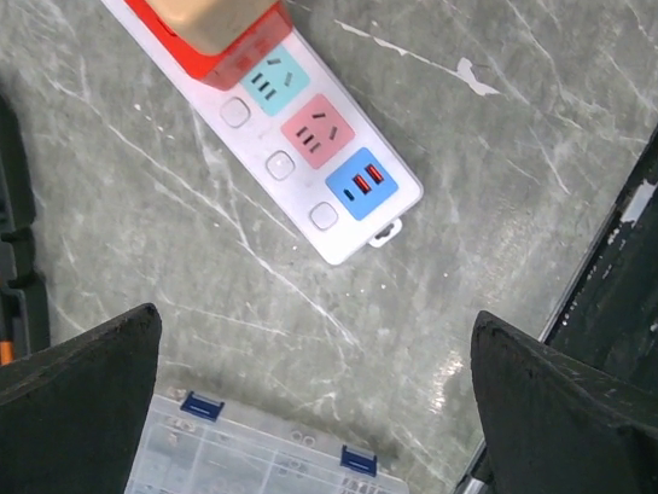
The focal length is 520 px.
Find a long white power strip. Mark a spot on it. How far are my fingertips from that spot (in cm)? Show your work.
Where the fingertips would meet: pixel (315, 318), depth ≈ 14.9 cm
Long white power strip: pixel (297, 132), depth ≈ 32.2 cm
Ahead = object depth − fingertip depth = 32.2 − 14.9 = 17.3 cm
Right of the fingertips ≈ -1.8 cm
Down from the fingertips ≈ -9.4 cm
Total distance = √(ahead² + right² + down²) = √(17.3² + (-1.8)² + (-9.4)²) = 19.8 cm
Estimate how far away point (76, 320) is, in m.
0.397
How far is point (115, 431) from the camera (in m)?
0.117
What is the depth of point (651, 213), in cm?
34.7
